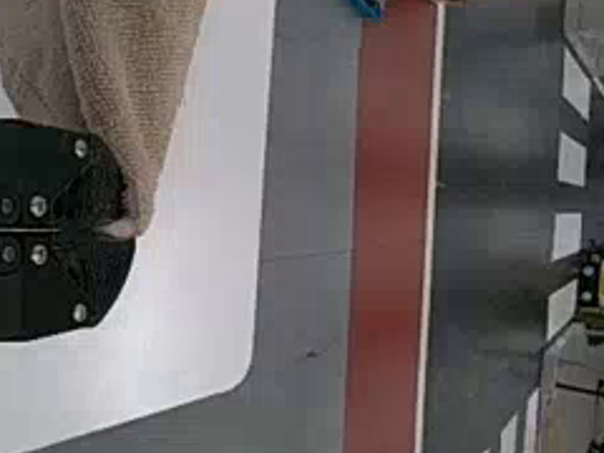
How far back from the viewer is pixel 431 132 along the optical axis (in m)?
3.063

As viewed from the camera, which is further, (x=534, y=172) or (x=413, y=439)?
(x=534, y=172)

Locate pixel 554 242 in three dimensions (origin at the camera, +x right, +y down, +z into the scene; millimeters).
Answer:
(2922, 189, 6211)

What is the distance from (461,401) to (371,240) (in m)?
1.911

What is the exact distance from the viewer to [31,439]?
432 mm

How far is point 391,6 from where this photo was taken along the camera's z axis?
8.418 ft

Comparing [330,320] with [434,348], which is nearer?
[330,320]

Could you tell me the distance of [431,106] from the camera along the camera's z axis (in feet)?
9.975

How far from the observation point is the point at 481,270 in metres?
4.011

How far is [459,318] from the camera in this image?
365.1 cm

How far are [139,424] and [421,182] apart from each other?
200.8cm

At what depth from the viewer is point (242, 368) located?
0.629 metres

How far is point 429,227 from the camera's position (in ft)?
10.261

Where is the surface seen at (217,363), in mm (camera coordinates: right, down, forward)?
(-91, 149, 596)

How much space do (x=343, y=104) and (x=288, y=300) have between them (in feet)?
2.797

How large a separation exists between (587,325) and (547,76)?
13.095ft

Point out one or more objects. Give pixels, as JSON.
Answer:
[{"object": "towel", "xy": [129, 41]}]

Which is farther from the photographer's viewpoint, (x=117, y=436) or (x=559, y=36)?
(x=559, y=36)
